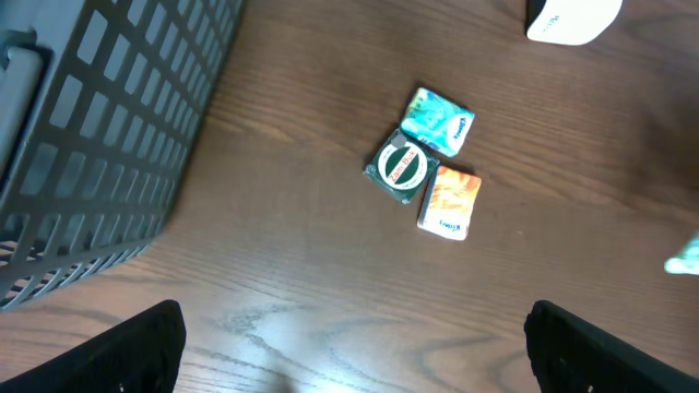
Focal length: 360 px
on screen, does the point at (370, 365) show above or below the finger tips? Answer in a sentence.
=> In the 2D image, the point at (370, 365) is below the finger tips.
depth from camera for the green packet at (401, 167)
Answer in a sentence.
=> The distance between the camera and the green packet at (401, 167) comes out to 401 millimeters.
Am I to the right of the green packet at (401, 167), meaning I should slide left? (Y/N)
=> N.
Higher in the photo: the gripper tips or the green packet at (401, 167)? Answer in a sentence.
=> The green packet at (401, 167) is higher in the photo.
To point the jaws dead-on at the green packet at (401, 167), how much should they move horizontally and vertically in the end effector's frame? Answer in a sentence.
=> It's 55 millimeters right and 75 millimeters down in the gripper's frame.
